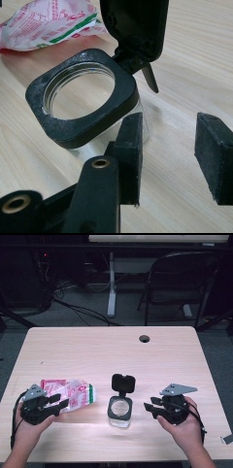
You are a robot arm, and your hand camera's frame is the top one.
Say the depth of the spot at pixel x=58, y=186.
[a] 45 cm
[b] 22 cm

[b] 22 cm

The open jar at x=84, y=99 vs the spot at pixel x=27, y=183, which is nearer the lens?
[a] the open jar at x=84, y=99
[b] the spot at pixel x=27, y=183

[b] the spot at pixel x=27, y=183

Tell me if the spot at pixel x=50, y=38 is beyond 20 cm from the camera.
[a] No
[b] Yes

[b] Yes

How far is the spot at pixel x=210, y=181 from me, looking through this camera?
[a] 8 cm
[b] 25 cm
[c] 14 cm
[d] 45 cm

[a] 8 cm

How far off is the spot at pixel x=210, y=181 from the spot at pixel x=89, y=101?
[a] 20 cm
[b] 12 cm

[a] 20 cm

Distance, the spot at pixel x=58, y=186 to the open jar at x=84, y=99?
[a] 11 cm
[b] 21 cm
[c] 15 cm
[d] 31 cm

[a] 11 cm

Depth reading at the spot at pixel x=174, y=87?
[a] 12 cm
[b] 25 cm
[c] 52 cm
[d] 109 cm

[b] 25 cm

